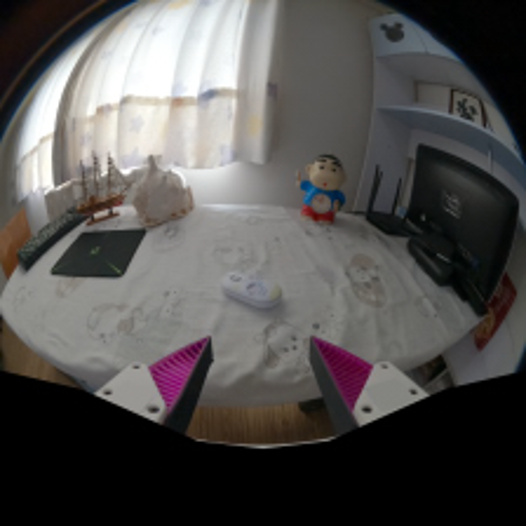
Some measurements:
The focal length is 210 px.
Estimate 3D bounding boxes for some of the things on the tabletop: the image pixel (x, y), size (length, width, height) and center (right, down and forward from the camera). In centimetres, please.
white remote control: [254, 292]; [9.7, 4.3, 2.5]; [-2.0, 4.7, 33.1] cm

